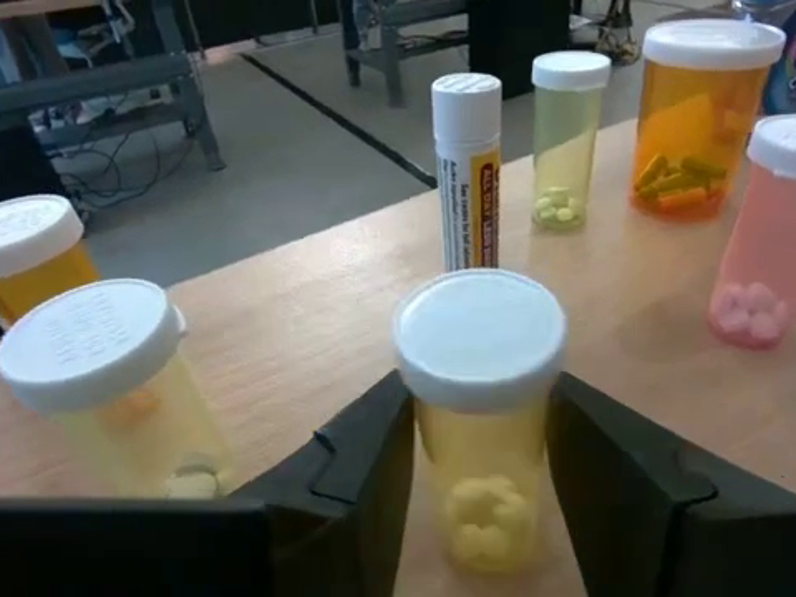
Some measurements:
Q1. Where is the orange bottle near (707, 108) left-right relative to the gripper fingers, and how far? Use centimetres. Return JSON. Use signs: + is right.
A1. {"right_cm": 8.5}

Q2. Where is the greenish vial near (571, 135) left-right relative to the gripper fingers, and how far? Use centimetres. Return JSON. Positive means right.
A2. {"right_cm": 3.8}

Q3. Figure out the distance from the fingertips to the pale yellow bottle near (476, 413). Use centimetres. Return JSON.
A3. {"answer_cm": 2.8}

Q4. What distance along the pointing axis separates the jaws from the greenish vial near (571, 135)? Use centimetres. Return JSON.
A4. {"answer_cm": 11.1}

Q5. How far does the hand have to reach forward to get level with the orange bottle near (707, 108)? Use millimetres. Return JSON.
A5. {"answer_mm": 106}

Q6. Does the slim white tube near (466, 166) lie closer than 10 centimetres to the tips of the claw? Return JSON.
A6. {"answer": true}

